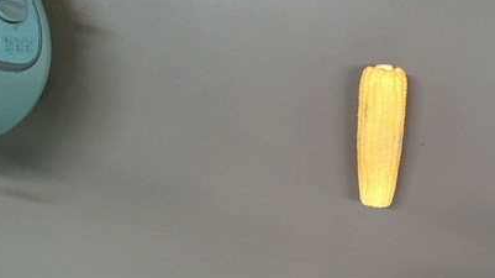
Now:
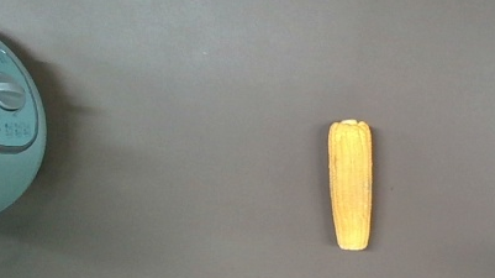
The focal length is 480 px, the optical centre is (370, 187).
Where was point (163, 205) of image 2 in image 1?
[175, 142]
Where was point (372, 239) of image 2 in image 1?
[396, 196]
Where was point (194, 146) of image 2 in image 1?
[211, 80]
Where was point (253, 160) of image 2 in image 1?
[275, 100]
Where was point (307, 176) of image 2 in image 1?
[333, 123]
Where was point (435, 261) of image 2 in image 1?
[461, 225]
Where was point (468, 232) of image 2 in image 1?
out of view
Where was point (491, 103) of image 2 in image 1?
out of view
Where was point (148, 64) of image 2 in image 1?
out of view
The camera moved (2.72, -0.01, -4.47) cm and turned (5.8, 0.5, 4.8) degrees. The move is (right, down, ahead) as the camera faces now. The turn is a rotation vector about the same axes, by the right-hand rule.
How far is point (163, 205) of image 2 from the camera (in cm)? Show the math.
Match in image 1: (175, 142)
Lens distortion: small
With the camera's turn undone = (175, 142) rotated by (-5.8, -0.5, -4.8) degrees = (170, 207)
Disparity in x = 170 − 163 = 7 px, too small to triangulate
Depth ≈ 60.3 cm
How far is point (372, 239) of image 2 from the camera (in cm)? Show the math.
Match in image 1: (396, 196)
Lens distortion: small
With the camera's turn undone = (396, 196) rotated by (-5.8, -0.5, -4.8) degrees = (395, 243)
Disparity in x = 395 − 372 = 23 px
Pixels from centre = 395 − 370 = 25 px
Depth = (focal length × move right − pixels from centre × move ahead) / disparity = (480 × 2.72 − 25 × (-4.47)) / 23 = (1305.6 − (-111.75)) / 23 = 1417.35 / 23 = 61.6 cm
